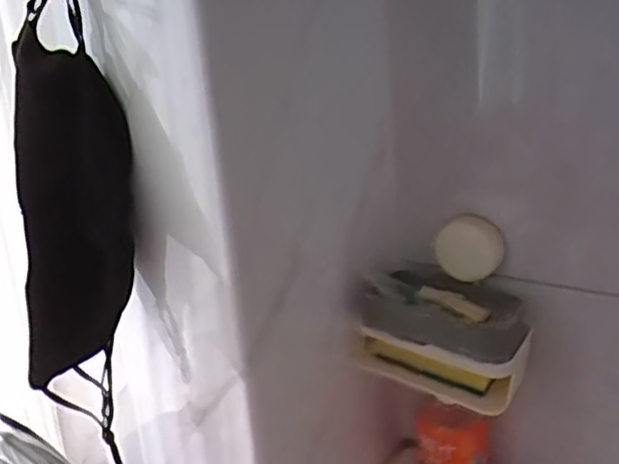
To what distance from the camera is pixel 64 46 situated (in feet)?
1.46

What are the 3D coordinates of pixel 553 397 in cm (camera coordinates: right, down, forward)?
(21.3, 14.5, 60.6)

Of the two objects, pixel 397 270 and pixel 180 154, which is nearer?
pixel 180 154

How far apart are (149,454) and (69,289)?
8.14 inches

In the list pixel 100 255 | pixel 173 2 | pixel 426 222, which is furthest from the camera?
pixel 426 222

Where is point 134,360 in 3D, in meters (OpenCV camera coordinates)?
(-0.146, 0.107, 0.565)

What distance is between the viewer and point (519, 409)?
24.64 inches

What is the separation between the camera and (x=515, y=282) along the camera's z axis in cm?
60.7

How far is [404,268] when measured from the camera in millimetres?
657

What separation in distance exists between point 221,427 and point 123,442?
0.13m

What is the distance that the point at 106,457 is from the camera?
24.99 inches

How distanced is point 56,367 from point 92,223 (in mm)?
103

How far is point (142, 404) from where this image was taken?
577 mm

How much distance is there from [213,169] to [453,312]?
0.920 ft

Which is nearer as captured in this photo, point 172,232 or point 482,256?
point 172,232

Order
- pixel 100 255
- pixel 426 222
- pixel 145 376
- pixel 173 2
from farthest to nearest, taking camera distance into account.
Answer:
pixel 426 222 → pixel 145 376 → pixel 100 255 → pixel 173 2

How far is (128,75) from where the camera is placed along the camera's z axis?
0.46 m

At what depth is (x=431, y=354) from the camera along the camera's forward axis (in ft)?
1.88

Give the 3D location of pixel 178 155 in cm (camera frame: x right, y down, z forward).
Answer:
(-8.9, -5.2, 45.6)

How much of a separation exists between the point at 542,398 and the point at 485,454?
0.08m

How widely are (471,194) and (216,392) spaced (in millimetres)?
275

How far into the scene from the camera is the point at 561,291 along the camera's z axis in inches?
22.91

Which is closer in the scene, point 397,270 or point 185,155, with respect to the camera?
point 185,155
